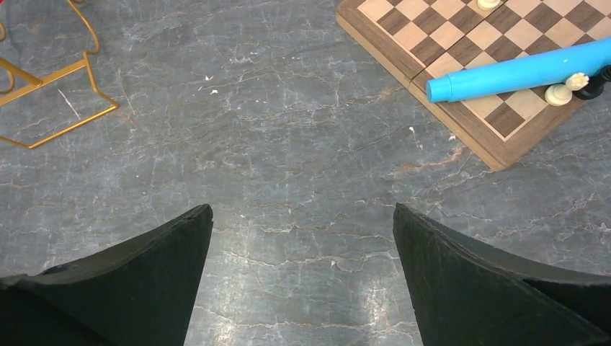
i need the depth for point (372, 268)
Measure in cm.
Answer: about 35.0 cm
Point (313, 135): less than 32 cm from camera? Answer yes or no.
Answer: no
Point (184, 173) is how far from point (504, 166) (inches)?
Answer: about 15.0 in
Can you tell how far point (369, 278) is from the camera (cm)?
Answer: about 34.8 cm
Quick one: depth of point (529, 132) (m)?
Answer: about 0.334 m
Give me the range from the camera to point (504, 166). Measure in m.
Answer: about 0.335 m
